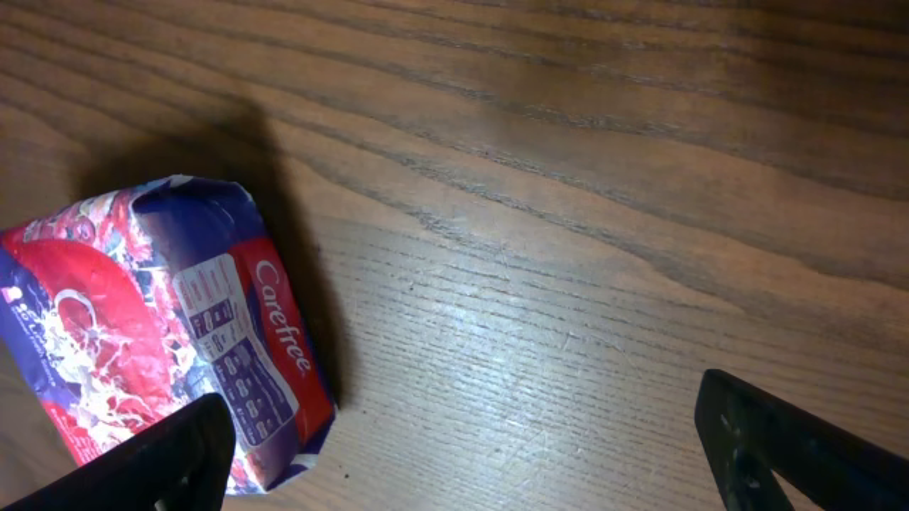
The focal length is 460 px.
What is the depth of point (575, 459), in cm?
19.5
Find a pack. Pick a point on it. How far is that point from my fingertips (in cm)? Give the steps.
Where the fingertips would meet: at (449, 422), depth ≈ 9.5 cm
Pack: at (156, 327), depth ≈ 16.1 cm
Forward = object depth - fingertip depth = 16.1 - 9.5 = 6.6 cm
Right of the fingertips ≈ -10.3 cm
Down from the fingertips ≈ -0.9 cm
Total distance = √(forward² + right² + down²) = √(6.6² + (-10.3)² + (-0.9)²) = 12.3 cm
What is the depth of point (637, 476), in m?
0.19
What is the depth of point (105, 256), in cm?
16.1
